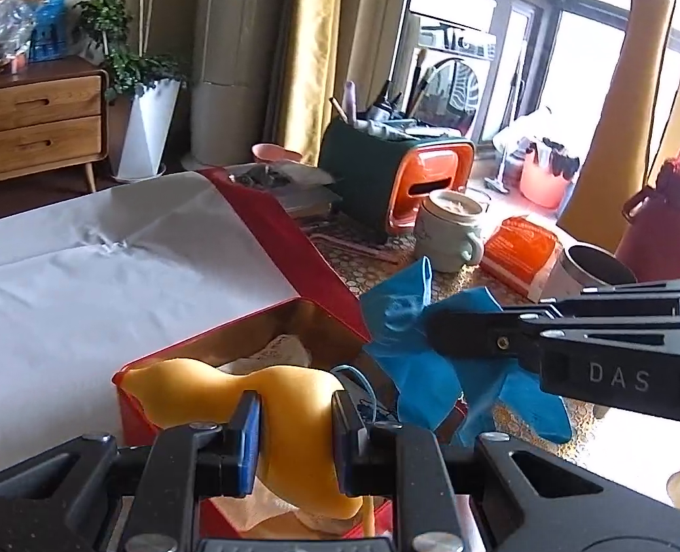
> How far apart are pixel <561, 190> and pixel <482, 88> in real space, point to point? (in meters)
about 0.69 m
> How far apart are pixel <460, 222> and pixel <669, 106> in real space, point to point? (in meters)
about 0.86 m
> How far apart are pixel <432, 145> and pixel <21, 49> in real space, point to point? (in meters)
about 1.40 m
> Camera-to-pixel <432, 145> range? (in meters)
about 0.58 m
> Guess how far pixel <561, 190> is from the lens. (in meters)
about 2.36 m
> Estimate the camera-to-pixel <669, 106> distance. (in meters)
about 0.95 m
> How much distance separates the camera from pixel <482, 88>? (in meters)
about 2.13 m
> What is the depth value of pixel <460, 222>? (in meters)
about 0.55 m
